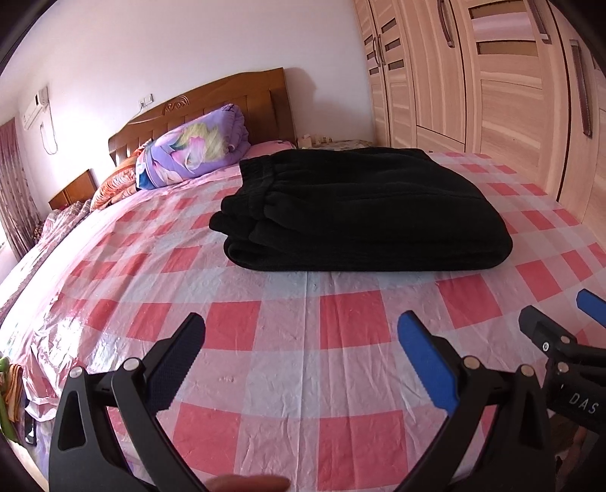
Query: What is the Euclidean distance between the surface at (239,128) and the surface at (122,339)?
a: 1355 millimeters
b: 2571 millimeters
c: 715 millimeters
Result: a
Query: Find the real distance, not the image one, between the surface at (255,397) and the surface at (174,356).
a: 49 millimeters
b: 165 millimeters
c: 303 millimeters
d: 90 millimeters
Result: d
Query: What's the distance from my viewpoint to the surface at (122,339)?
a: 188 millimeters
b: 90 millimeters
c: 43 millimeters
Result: a
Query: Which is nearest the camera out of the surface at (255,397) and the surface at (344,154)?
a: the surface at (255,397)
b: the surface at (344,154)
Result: a
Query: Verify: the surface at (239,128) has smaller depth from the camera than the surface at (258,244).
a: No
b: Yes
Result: a
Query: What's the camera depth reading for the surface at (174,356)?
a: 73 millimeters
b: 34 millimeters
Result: a
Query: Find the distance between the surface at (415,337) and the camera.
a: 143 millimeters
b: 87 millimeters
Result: b
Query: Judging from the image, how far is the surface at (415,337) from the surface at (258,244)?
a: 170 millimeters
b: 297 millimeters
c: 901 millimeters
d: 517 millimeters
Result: a
